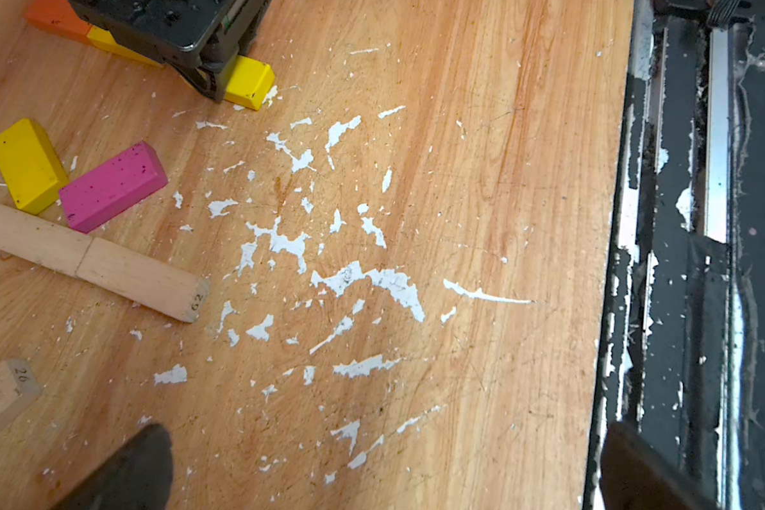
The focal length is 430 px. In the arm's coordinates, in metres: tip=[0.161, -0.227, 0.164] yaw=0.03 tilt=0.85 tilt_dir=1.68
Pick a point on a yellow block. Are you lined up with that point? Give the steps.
Yellow block: at (24, 153)
Spot straight below the gripper: (409, 408)
Gap right in the picture: about -0.254 m
Gap up in the picture: about 0.146 m
Picture right, in the arm's axes = (cos(yaw), sin(yaw)) = (cos(0.03), sin(0.03)) = (1.000, 0.030)
Picture up, in the arm's axes = (-sin(yaw), cos(yaw)) = (-0.030, 1.000)
Move = gap right * picture right + gap up * picture up = -0.254 * (1.000, 0.030) + 0.146 * (-0.030, 1.000) = (-0.258, 0.138) m
New position = tip + move = (0.161, -0.227) + (-0.258, 0.138) = (-0.097, -0.089) m
Length of the move = sqrt((-0.258)^2 + 0.138^2) = 0.293 m
Lined up (within 0.02 m)? 0.293 >= 0.02, so no
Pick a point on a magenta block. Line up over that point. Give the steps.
Magenta block: at (131, 176)
Spot straight below the gripper: (409, 408)
Gap right in the picture: about -0.175 m
Gap up in the picture: about 0.127 m
Picture right, in the arm's axes = (cos(yaw), sin(yaw)) = (cos(0.03), sin(0.03)) = (1.000, 0.030)
Picture up, in the arm's axes = (-sin(yaw), cos(yaw)) = (-0.030, 1.000)
Move = gap right * picture right + gap up * picture up = -0.175 * (1.000, 0.030) + 0.127 * (-0.030, 1.000) = (-0.179, 0.122) m
New position = tip + move = (0.161, -0.227) + (-0.179, 0.122) = (-0.018, -0.105) m
Length of the move = sqrt((-0.179)^2 + 0.122^2) = 0.217 m
Lined up before the move (within 0.02 m)? 0.217 >= 0.02, so no
